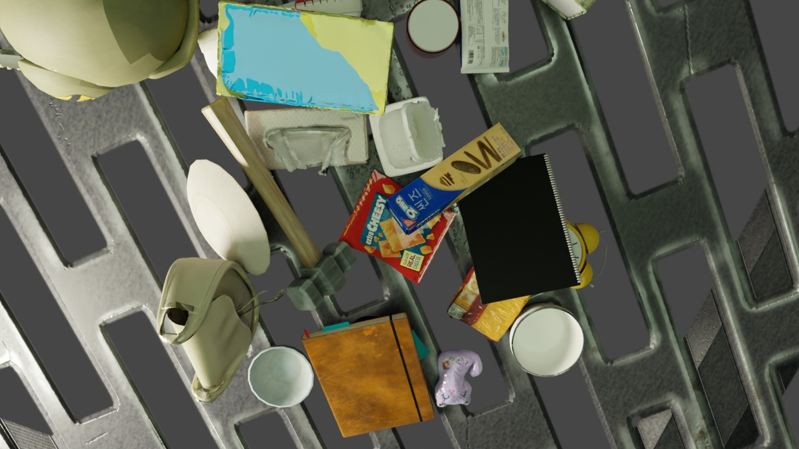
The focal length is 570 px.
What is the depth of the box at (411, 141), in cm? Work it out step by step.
Edge pixels: (399, 101), (416, 172)
Real span: about 10.5 cm
Span in pixels = sqrt((416 - 399)^2 + (172 - 101)^2) = 73 px
Depth = focal length * real span / span in pixels = 570 * 10.5 / 73 = 82.0 cm
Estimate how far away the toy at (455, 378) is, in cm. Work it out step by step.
Edge pixels: (458, 349), (458, 404)
Real span: about 9.1 cm
Span in pixels = 404 - 349 = 55 px
Depth = focal length * real span / span in pixels = 570 * 9.1 / 55 = 94.3 cm
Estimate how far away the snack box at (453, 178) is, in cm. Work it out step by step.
Edge pixels: (395, 219), (512, 138)
Real span: about 21.0 cm
Span in pixels = sqrt((512 - 395)^2 + (219 - 138)^2) = 142 px
Depth = focal length * real span / span in pixels = 570 * 21.0 / 142 = 84.3 cm
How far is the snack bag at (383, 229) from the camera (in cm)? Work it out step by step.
Edge pixels: (355, 205), (438, 248)
Real span: about 14.6 cm
Span in pixels = sqrt((438 - 355)^2 + (248 - 205)^2) = 93 px
Depth = focal length * real span / span in pixels = 570 * 14.6 / 93 = 89.5 cm
